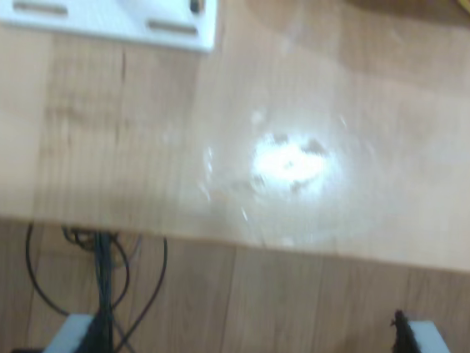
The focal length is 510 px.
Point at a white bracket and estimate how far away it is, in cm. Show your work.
Position in the image: (113, 21)
Opposite edges: (18, 26), (216, 26)
Size in pixels = 216 − 18 = 198 px
Real size ≈ 11.1 cm
Depth = focal length × real size ÷ size in pixels = 510 × 11.1 ÷ 198 = 28.6 cm
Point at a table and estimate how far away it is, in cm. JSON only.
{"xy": [314, 99], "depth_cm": 32.4}
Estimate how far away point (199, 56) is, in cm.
30.8
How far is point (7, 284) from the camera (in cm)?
104.1
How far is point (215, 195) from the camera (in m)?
0.314
